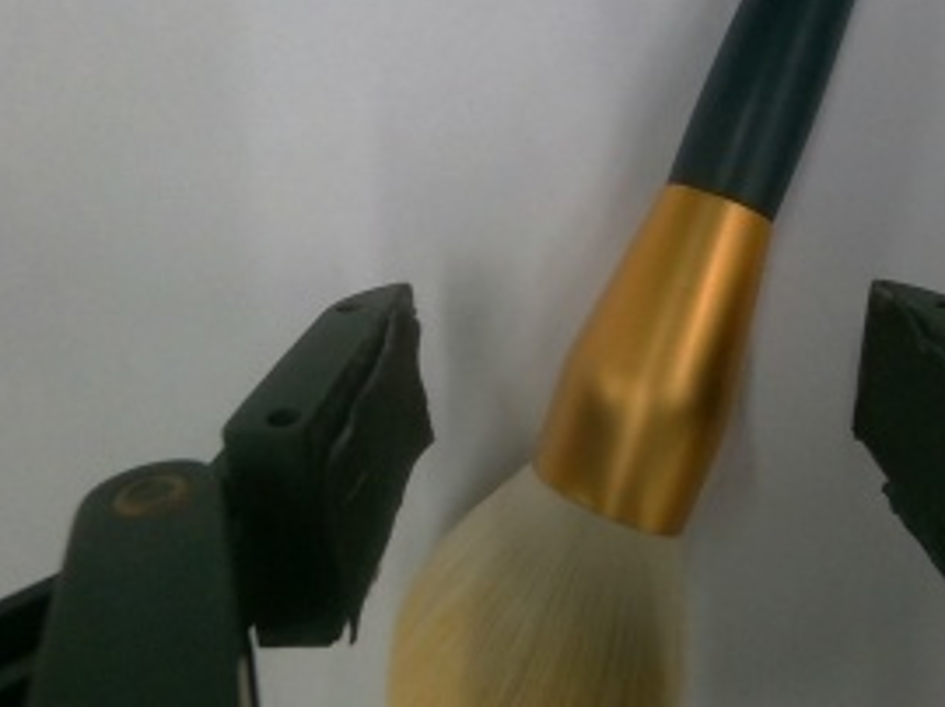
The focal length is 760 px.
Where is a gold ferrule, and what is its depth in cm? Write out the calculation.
Pixel: (652, 372)
Edges: (598, 513), (723, 201)
Span in pixels = sqrt((723 - 598)**2 + (513 - 201)**2) = 336 px
Real span ~ 4.6 cm
Distance from the camera = focal length * real span / span in pixels = 760 * 4.6 / 336 = 10.4 cm
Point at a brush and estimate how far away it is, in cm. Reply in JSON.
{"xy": [544, 610], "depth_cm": 9.5}
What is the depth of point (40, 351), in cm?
12.5
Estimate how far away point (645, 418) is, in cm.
10.1
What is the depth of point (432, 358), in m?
0.125
